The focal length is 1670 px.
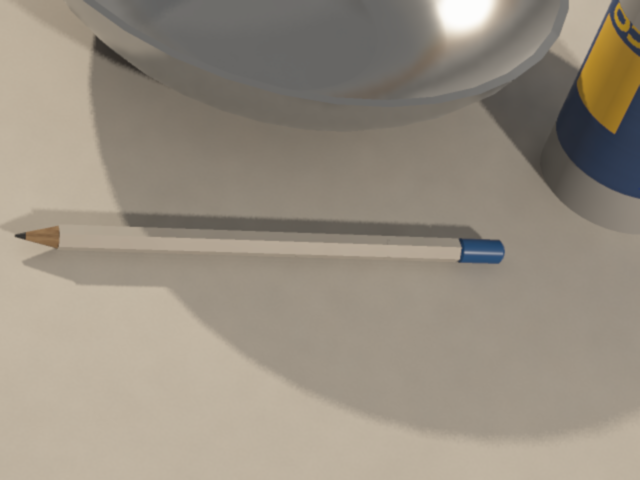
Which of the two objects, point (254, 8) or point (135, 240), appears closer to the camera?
point (135, 240)

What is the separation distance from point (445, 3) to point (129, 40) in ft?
0.470

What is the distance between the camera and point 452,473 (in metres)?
0.439

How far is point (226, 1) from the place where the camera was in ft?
1.817

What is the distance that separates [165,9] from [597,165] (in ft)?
0.484

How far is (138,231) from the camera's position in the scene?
463 millimetres

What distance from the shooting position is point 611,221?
0.525 meters

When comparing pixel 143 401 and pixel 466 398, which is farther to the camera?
pixel 466 398

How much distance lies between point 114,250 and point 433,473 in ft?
0.351

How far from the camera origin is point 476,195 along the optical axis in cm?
52.2

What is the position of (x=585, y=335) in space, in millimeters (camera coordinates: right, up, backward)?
(78, -28, -490)

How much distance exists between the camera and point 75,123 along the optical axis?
0.498 m

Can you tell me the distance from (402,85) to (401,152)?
27 millimetres

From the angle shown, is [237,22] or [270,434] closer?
[270,434]

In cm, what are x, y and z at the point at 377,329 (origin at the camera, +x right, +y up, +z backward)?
(1.6, -2.5, -47.0)

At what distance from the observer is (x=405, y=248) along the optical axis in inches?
19.18

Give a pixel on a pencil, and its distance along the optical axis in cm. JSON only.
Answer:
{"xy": [266, 244], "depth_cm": 47.4}

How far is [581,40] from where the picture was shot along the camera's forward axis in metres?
0.599
